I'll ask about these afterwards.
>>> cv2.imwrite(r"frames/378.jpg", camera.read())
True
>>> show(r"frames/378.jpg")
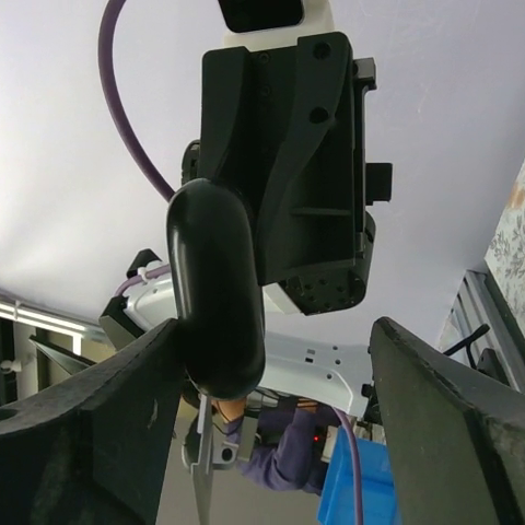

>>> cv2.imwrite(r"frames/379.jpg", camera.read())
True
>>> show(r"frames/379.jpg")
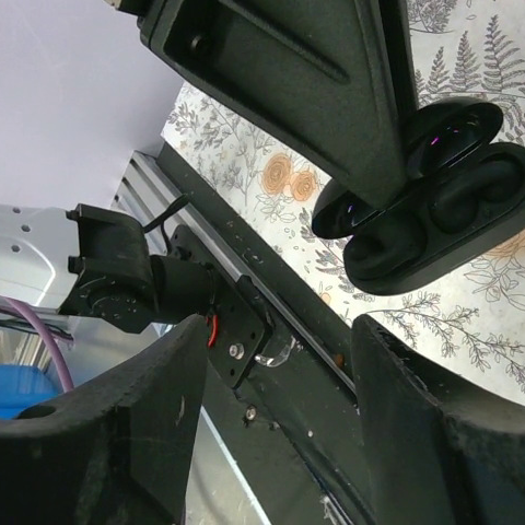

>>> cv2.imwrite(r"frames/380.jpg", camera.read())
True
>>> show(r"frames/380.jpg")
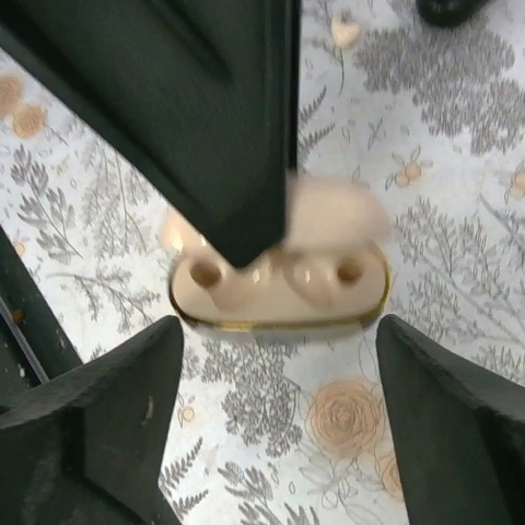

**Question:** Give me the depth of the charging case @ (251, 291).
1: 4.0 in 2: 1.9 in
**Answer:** 1

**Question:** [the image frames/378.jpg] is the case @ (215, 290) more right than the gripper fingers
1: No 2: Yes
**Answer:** 1

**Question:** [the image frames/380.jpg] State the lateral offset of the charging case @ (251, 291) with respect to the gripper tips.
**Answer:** left 0.2 in

